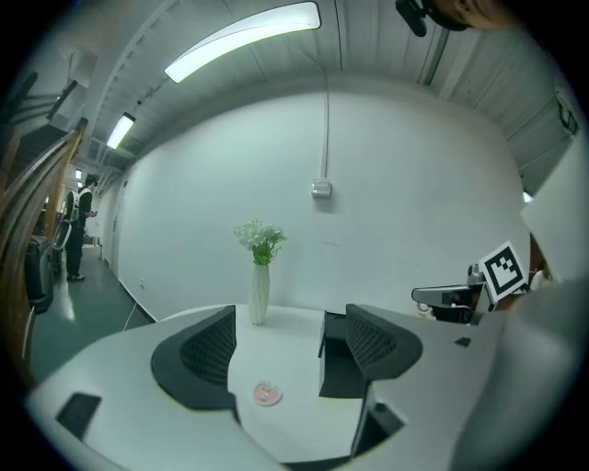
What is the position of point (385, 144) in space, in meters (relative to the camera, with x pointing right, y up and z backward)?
(0.518, 0.529, -0.621)

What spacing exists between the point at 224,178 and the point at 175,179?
0.721 meters

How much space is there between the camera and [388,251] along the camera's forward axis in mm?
578

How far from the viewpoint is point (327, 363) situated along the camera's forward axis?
24.4 cm

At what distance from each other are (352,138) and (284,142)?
1.358 feet

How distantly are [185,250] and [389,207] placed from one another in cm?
135.7

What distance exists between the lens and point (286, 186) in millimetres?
736

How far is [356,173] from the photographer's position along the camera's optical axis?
64.9cm

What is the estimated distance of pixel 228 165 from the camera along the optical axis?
87.0 centimetres

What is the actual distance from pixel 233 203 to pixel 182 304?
906 mm

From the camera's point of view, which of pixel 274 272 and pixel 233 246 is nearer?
pixel 274 272

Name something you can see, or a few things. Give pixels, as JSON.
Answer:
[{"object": "open black box", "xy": [339, 364]}, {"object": "small round pink makeup compact", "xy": [267, 394]}]

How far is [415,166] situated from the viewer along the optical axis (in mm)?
570

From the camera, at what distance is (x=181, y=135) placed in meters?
1.179

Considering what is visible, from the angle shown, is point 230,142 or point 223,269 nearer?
point 223,269

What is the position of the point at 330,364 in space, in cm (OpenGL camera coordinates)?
(8.4, -29.2, -24.6)

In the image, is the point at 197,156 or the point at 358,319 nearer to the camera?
the point at 358,319

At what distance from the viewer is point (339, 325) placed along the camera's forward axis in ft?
1.210
